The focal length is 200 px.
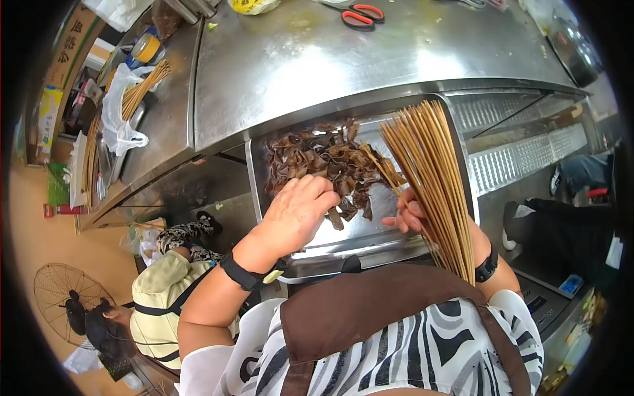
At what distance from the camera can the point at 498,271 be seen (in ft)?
0.687

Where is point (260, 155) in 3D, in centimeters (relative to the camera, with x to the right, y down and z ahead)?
(-11.1, -6.9, 37.1)

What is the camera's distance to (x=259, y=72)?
0.301 meters

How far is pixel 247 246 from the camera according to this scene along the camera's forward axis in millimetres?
259

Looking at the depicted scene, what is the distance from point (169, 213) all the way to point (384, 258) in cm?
146.2

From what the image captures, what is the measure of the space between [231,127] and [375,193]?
0.904 feet

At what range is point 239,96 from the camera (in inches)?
12.11

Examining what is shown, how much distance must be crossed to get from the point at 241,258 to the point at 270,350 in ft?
0.434

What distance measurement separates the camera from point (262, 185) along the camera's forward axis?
36.1 centimetres

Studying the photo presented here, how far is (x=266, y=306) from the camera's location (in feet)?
0.889

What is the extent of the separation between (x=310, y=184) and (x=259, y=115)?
5.51 inches

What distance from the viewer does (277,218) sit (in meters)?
0.269

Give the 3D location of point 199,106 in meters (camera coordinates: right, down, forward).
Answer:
(-0.237, -0.169, 0.328)

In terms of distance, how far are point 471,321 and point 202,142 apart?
0.474 m

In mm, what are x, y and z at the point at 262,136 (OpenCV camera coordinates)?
(-112, -109, 381)

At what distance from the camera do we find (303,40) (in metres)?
0.287

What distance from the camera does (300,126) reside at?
0.369 metres
